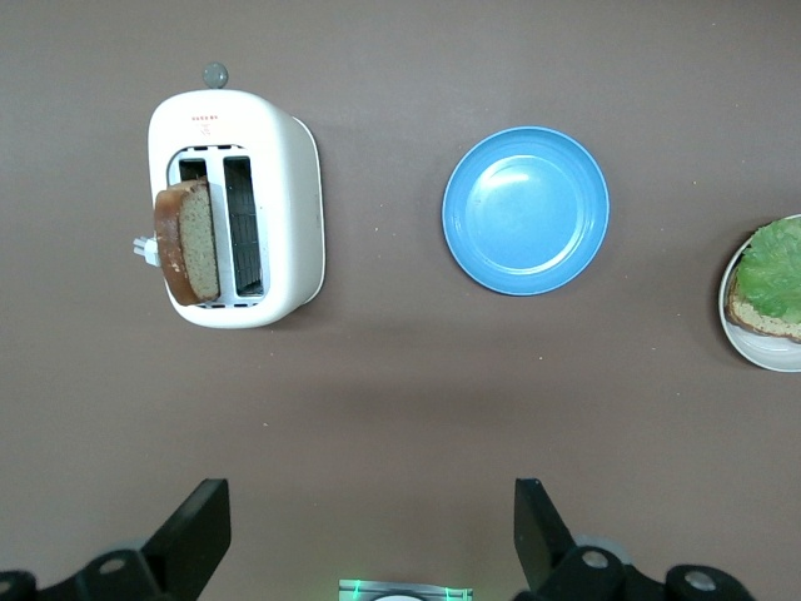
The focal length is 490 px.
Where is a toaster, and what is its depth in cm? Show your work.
Position in the image: (223, 137)
Edges: (229, 90), (246, 327)
Size in the image = √((246 - 229)² + (327 - 90)²) = 238 px
Physical size ≈ 21.6 cm
Distance = focal length × physical size / size in the image = 490 × 21.6 / 238 = 44.5 cm
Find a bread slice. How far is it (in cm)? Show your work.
Position in the image: (184, 226)
Edges: (179, 183), (192, 304)
Size in the image = √((192 - 179)² + (304 - 183)²) = 122 px
Physical size ≈ 10.1 cm
Distance = focal length × physical size / size in the image = 490 × 10.1 / 122 = 40.6 cm
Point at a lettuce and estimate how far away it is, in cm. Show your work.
Position in the image: (769, 272)
Edges: (768, 224), (768, 314)
Size in the image = 314 - 224 = 90 px
Physical size ≈ 11.0 cm
Distance = focal length × physical size / size in the image = 490 × 11.0 / 90 = 59.9 cm
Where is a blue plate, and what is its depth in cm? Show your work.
Position in the image: (527, 194)
Edges: (526, 127), (526, 294)
Size in the image = 294 - 127 = 167 px
Physical size ≈ 19.9 cm
Distance = focal length × physical size / size in the image = 490 × 19.9 / 167 = 58.4 cm
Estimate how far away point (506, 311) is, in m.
0.624
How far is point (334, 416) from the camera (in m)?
0.655
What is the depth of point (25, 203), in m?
0.611
